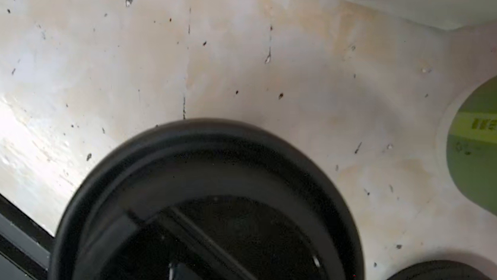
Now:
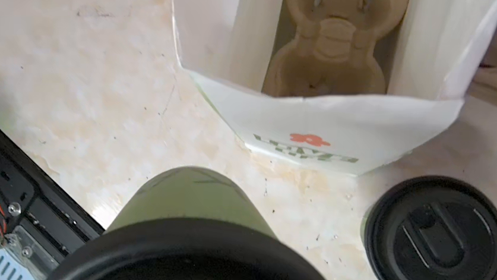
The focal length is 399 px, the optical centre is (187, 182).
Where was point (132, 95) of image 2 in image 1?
out of view
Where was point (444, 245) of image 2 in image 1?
out of view
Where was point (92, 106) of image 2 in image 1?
out of view
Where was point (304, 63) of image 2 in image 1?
out of view
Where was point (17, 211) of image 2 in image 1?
out of view
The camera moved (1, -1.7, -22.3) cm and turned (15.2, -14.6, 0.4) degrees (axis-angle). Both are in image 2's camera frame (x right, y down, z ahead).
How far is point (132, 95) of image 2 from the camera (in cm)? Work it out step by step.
Match in image 1: out of view, so can't triangulate
Estimated depth ≈ 46.0 cm
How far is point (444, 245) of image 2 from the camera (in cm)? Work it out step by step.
Match in image 1: out of view, so can't triangulate
Estimated depth ≈ 26.9 cm
